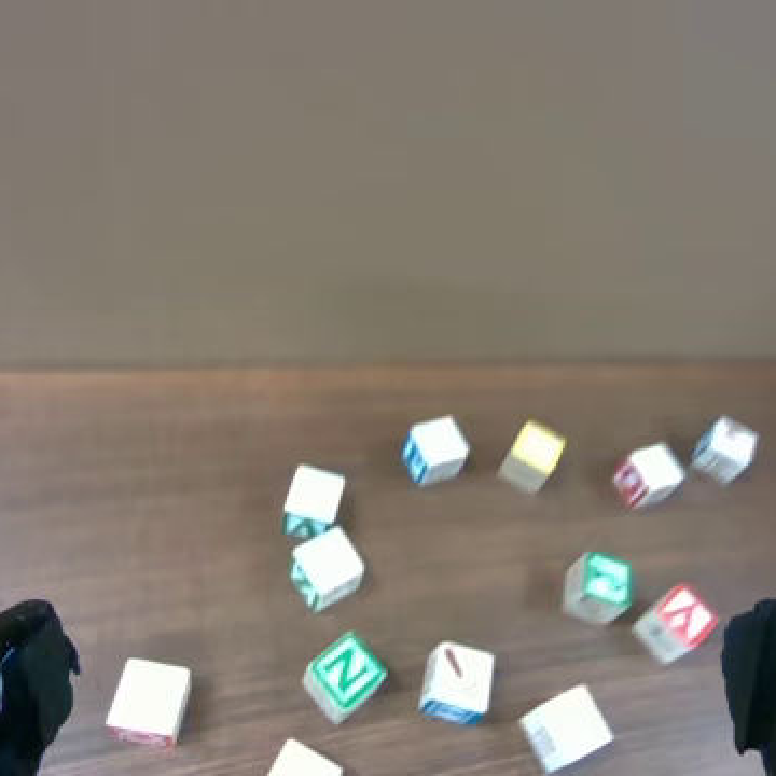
What direction, left or right, puts the gripper in line with the blue-printed cube at pixel (434, 449)? Answer: Right
Tell me how far the end effector's fingertips are from the red-printed white cube at pixel (677, 624). Answer in millimetres. A rough figure will do. Answer: 364 mm
fingertips to the blue-printed cube at pixel (434, 449), forward component along the approach axis only (millimetres)? A rough figure will do. Answer: 314 mm
